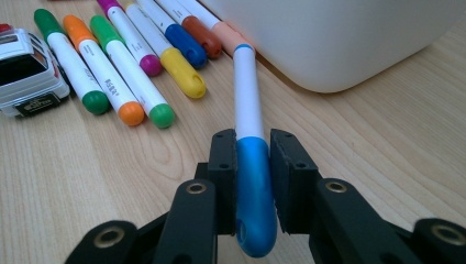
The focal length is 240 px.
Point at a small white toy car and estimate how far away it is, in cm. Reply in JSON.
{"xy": [25, 75], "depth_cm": 14.3}
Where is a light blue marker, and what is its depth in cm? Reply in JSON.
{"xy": [249, 103], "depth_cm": 13.1}
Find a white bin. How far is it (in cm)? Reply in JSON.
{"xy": [340, 37], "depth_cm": 13.1}
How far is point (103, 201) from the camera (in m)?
0.128
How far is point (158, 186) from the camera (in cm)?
13.3
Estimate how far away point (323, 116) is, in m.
0.165
